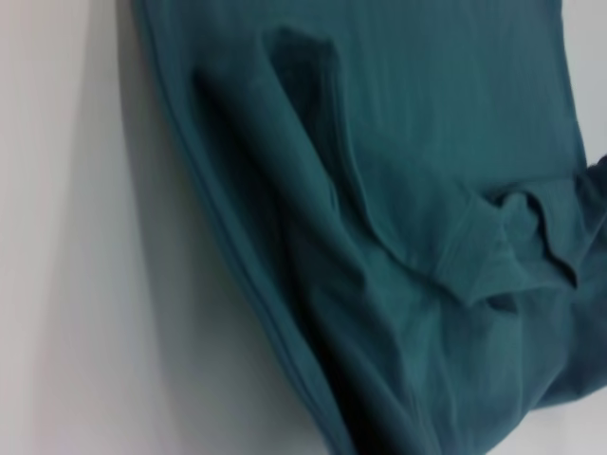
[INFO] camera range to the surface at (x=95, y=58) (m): 0.24
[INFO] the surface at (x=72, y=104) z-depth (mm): 230
